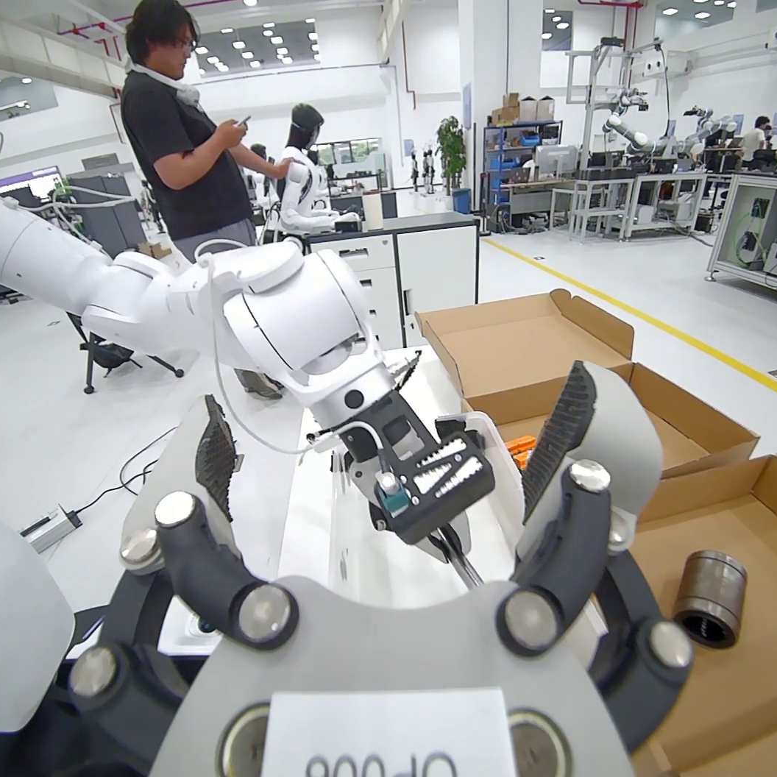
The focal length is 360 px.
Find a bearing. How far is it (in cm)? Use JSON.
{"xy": [709, 599], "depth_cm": 28.1}
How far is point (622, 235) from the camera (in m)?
4.42
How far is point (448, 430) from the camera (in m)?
0.46
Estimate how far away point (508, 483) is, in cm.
39.0
